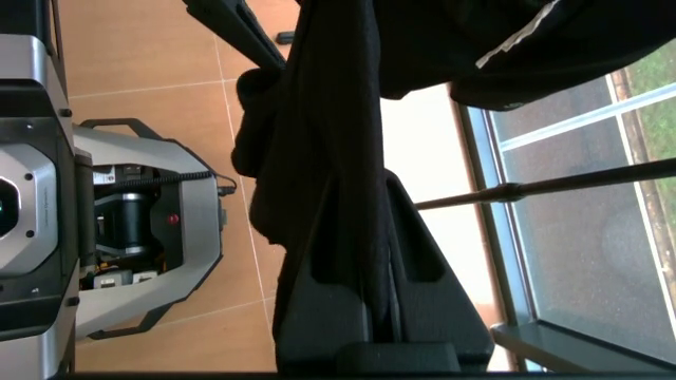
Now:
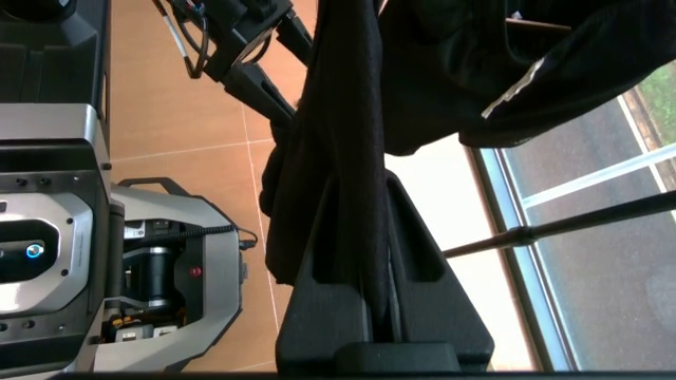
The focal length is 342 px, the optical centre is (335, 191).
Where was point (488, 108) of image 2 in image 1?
[484, 56]
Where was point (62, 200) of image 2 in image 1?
[16, 152]
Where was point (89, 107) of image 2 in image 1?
[35, 40]
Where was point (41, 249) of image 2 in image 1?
[1, 209]
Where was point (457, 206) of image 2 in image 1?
[438, 153]
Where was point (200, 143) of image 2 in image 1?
[169, 79]
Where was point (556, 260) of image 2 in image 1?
[527, 208]
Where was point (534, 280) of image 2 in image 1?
[505, 225]
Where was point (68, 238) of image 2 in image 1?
[29, 195]
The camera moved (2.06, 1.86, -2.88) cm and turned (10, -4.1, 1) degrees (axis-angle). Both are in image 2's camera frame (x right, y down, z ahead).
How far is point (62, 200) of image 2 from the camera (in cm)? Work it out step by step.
In image 1: (16, 152)
Lens distortion: small
Without the rotation = (16, 152) rotated by (-10, 4.1, -1) degrees = (60, 217)
Shift in y = 217 - 200 = 17 px
Pixels from centre = 217 - 191 = 26 px
Depth = (focal length * move down - pixels from centre * move ahead) / shift = (342 * 1.86 - 26 * (-2.88)) / 17 = (636.12 - (-74.88)) / 17 = 711 / 17 = 41.8 cm
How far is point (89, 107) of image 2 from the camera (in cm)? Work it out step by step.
In image 1: (35, 40)
Lens distortion: small
Without the rotation = (35, 40) rotated by (-10, 4.1, -1) degrees = (89, 117)
Shift in y = 117 - 107 = 10 px
Pixels from centre = 117 - 191 = -74 px
Depth = (focal length * move down - pixels from centre * move ahead) / shift = (342 * 1.86 - (-74) * (-2.88)) / 10 = (636.12 - 213.12) / 10 = 423 / 10 = 42.3 cm
